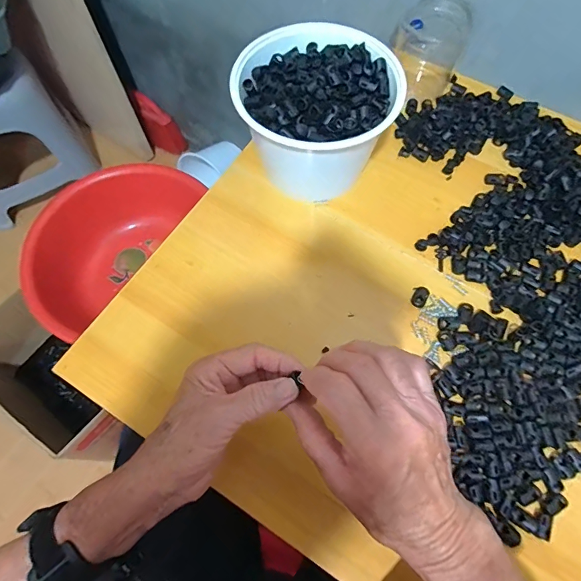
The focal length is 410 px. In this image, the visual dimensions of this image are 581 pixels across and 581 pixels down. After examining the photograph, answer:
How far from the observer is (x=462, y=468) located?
14.05 inches

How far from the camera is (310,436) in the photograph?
10.81 inches

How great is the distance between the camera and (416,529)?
240mm

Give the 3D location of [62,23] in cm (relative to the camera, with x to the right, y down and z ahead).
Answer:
(-48.8, -57.1, 87.7)

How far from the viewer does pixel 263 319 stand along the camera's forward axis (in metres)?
0.421

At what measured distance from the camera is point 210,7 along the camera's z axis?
2.594 feet

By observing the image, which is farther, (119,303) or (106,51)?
(106,51)

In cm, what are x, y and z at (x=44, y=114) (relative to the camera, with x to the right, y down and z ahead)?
(-57.0, -40.7, 95.0)

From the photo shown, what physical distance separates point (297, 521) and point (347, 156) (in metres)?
0.354

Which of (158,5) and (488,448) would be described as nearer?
(488,448)

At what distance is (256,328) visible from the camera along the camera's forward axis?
16.47 inches

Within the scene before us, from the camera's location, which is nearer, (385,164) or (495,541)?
(495,541)

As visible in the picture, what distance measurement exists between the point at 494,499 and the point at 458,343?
0.136 metres

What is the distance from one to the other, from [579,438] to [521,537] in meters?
0.102

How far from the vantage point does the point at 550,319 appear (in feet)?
1.328

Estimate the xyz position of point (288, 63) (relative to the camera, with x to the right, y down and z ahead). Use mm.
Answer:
(-2, -239, 432)

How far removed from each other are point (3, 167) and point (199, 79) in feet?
2.134

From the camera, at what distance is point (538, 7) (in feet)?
1.887

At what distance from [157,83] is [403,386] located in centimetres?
99.0

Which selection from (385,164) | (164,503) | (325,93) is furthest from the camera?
(385,164)

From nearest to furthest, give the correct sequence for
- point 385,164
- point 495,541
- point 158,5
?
point 495,541 < point 385,164 < point 158,5

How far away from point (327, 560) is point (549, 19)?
726mm

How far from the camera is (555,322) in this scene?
1.336 feet
